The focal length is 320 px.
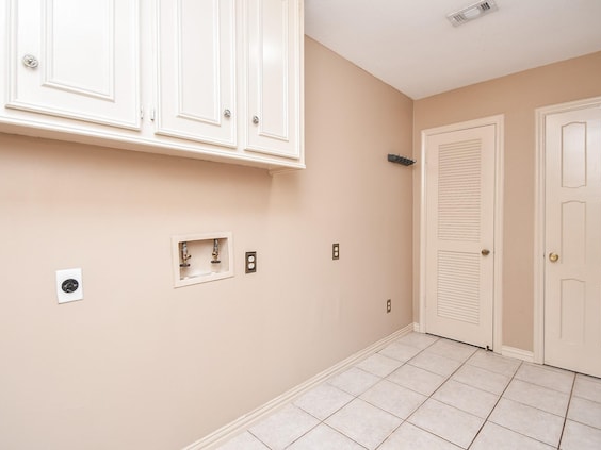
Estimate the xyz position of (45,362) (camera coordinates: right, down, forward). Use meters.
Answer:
(-0.98, 0.53, 1.24)

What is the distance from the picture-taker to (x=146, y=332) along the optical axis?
1.50 metres

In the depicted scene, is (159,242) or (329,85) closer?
(159,242)

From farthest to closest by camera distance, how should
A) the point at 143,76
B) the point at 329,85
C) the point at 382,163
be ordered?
the point at 382,163, the point at 329,85, the point at 143,76

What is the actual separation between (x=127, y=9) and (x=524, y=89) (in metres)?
3.00

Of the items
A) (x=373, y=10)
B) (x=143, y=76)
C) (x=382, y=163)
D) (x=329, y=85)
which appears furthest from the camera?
(x=382, y=163)

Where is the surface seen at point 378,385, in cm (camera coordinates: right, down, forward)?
(58, 119, 233)

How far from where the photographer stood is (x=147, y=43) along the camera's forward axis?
1227 millimetres

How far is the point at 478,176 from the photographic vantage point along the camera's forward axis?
2.94 meters

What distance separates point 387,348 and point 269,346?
1.45 metres

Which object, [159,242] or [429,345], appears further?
[429,345]

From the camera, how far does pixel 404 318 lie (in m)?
3.30

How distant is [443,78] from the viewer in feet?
9.24

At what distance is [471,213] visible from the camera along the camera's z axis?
300 centimetres

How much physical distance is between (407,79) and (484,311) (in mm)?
2262

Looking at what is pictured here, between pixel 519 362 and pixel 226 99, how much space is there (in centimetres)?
308

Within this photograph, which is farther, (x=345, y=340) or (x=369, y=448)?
(x=345, y=340)

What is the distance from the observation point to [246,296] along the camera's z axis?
1.90m

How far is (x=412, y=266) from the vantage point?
11.1 feet

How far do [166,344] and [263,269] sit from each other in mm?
675

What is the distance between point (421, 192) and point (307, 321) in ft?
6.20

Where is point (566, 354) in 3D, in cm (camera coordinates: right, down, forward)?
(216, 106, 254)

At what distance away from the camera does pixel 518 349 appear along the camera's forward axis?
276cm
